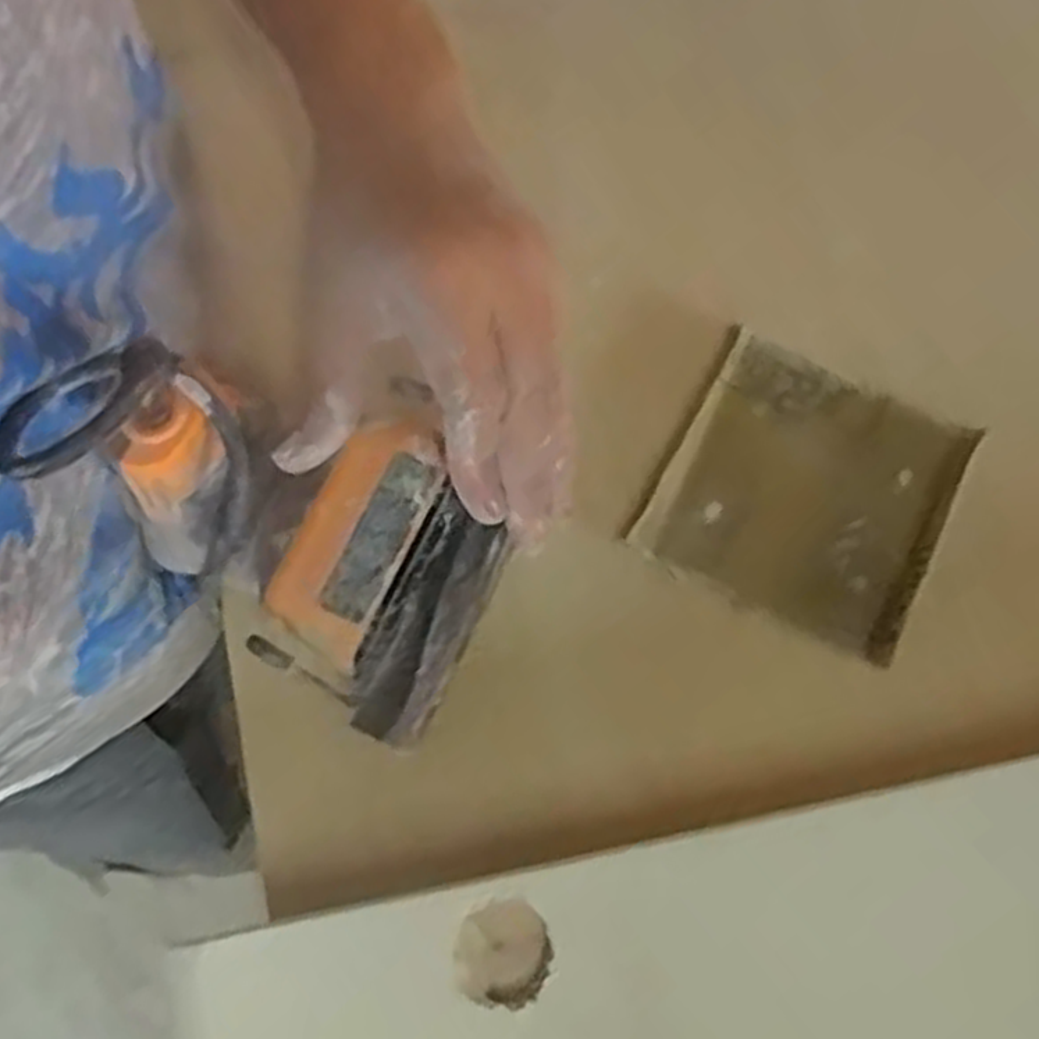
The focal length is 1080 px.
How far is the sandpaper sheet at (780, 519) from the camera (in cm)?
45.8
